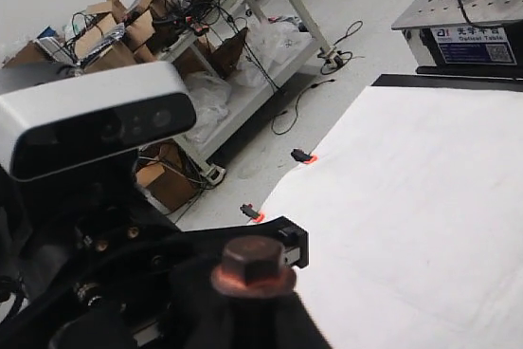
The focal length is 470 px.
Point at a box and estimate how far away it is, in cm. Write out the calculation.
Location: (166, 185)
Edge pixels: (154, 162), (193, 196)
Apparent span = √((193 − 154)² + (196 − 162)²) = 52 px
Real span ≈ 29.2 cm
Distance = focal length × real span / apparent span = 470 × 29.2 / 52 = 263.9 cm
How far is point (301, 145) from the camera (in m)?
2.267
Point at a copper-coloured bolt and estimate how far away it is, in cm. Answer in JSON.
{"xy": [252, 270], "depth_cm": 9.8}
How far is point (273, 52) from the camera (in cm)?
258.8
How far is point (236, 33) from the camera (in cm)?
279.4
